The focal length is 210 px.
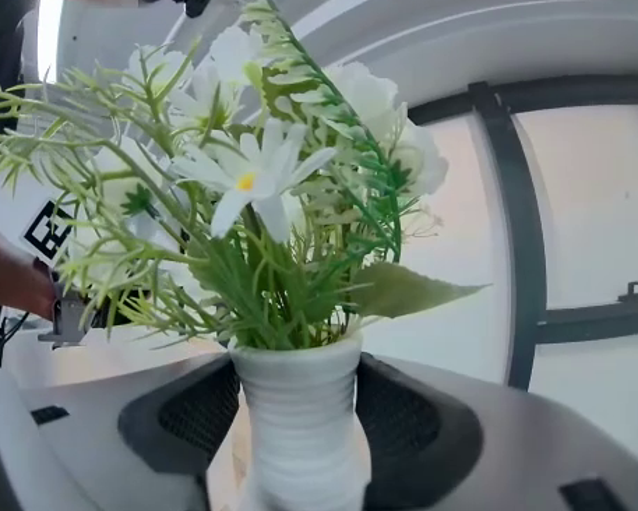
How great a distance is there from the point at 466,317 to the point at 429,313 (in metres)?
0.14

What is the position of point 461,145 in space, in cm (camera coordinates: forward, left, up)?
(70.8, -57.3, 42.8)

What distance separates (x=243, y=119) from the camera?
101.3 centimetres

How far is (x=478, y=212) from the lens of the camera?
673mm

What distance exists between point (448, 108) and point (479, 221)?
0.47 m

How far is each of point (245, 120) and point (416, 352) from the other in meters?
1.40

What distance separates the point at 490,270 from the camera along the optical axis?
63.9 cm

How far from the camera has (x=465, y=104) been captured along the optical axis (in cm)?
64.7

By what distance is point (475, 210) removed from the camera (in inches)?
26.74

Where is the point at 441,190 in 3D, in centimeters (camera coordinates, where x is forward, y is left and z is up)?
(75.2, -48.1, 24.9)

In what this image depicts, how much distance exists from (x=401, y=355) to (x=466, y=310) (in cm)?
30.3

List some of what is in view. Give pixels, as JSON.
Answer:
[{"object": "small ribbed white vase", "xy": [293, 448]}]

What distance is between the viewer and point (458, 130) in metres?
0.71

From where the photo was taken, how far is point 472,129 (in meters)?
0.68

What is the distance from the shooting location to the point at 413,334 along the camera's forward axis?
2.530 ft
